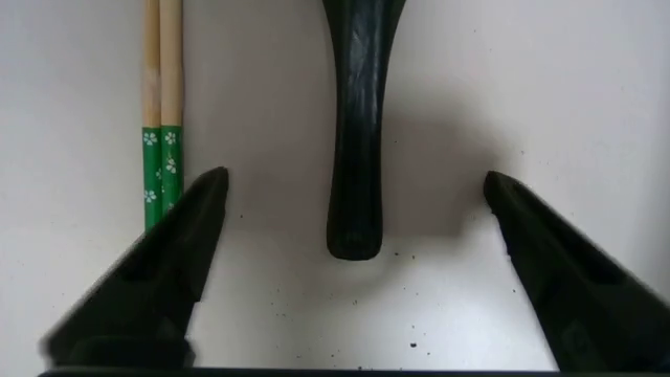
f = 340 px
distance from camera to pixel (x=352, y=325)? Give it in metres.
Around 0.156 metres.
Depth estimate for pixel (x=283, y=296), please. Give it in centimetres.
15.5 centimetres from the camera.
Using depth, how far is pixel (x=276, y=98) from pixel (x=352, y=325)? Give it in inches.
Estimated: 4.2 inches.
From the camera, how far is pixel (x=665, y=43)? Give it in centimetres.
Roughly 13.9 centimetres.
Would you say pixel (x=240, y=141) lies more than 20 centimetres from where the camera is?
No.
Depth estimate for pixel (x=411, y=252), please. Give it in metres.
0.152 metres from the camera.
